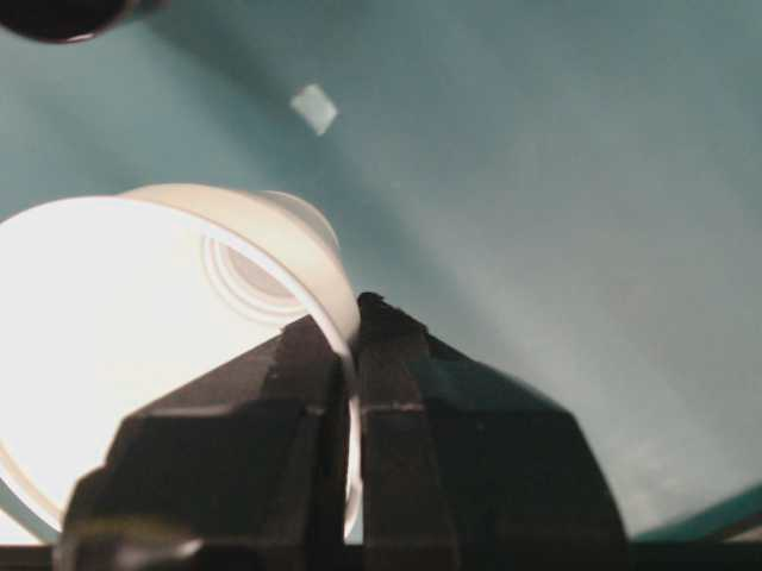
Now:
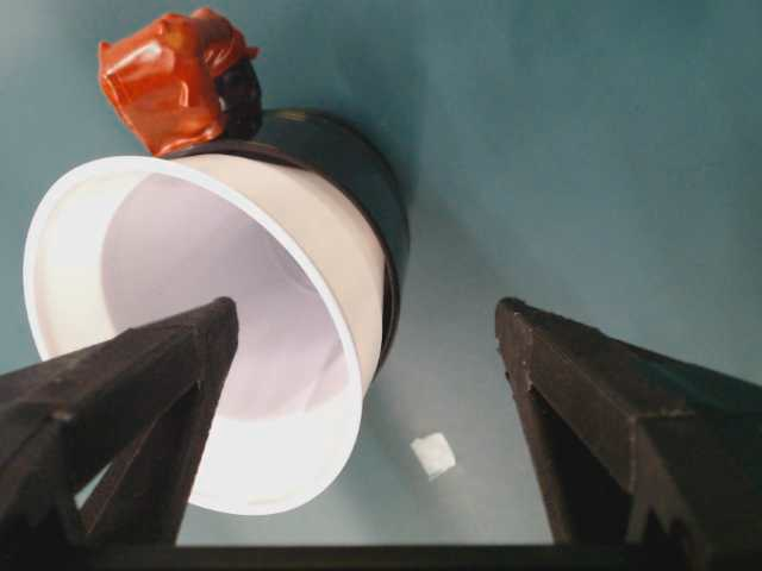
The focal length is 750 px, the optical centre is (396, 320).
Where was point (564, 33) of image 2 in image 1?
out of view
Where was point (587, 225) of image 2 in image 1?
out of view
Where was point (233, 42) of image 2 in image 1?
out of view
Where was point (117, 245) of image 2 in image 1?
out of view
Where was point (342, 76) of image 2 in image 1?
out of view
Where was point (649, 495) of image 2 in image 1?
on the gripper
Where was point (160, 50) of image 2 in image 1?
out of view
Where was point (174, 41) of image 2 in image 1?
out of view
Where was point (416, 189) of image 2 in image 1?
out of view
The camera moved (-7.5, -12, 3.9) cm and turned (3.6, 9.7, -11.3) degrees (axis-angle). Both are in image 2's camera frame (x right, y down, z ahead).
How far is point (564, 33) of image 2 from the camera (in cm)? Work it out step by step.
In image 1: out of view, so can't triangulate
Depth by eye: about 20.8 cm
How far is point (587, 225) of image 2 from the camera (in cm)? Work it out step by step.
In image 1: out of view, so can't triangulate
Depth by eye: about 22.8 cm
